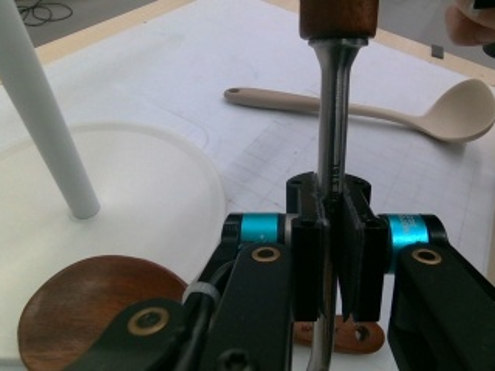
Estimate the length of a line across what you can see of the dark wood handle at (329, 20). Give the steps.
Real span ≈ 2.0 cm
Edges: (300, 20), (376, 20)
Span in the image = 376 - 300 = 76 px
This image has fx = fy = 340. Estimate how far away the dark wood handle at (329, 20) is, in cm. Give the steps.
Distance from the camera = focal length * real span / span in the image = 340 * 2.0 / 76 = 8.9 cm
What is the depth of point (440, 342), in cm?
5.4
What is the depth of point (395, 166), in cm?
35.1
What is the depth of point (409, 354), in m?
0.069
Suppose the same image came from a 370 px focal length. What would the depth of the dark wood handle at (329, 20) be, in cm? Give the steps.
Distance from the camera = focal length * real span / span in the image = 370 * 2.0 / 76 = 9.7 cm
